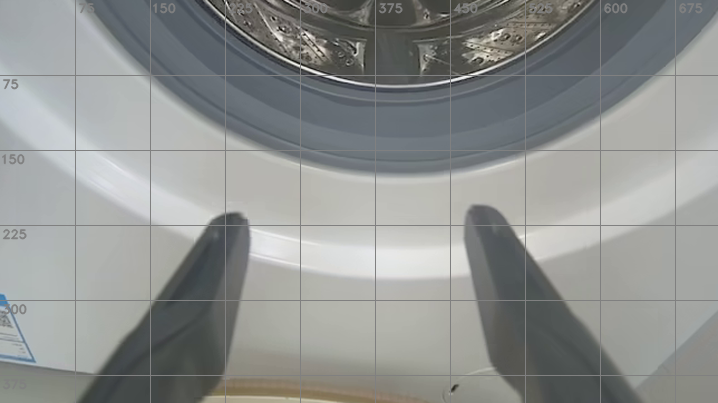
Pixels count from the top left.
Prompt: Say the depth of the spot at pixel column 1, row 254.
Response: 36.5 centimetres

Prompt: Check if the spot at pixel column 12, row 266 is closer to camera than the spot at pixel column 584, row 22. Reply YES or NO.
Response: NO

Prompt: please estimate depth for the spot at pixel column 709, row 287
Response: 37.4 centimetres

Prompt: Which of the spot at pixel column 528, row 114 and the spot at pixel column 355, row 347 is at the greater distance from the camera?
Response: The spot at pixel column 355, row 347

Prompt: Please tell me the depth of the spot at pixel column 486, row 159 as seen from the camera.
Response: 32.3 centimetres

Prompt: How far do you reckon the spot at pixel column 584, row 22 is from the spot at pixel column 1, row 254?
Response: 38.6 centimetres

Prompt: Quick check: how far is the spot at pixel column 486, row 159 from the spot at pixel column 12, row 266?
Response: 31.8 centimetres

